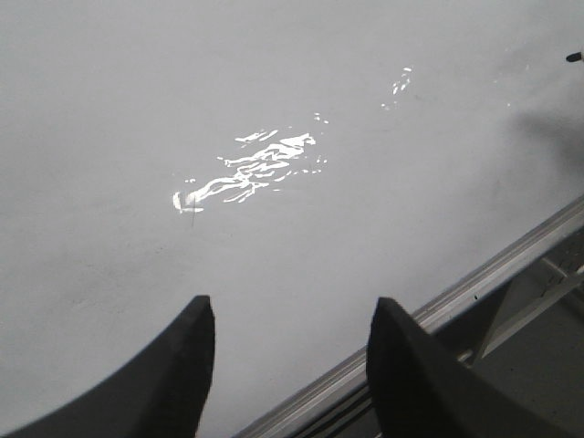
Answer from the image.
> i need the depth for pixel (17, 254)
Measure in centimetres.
21.9 centimetres.
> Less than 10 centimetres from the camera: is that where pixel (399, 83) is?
No.
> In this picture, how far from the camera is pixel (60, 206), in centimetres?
22.3 centimetres.
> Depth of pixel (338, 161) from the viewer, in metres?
0.270 metres.
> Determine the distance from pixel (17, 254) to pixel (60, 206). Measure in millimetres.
30 millimetres.
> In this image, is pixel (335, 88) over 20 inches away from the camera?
No.
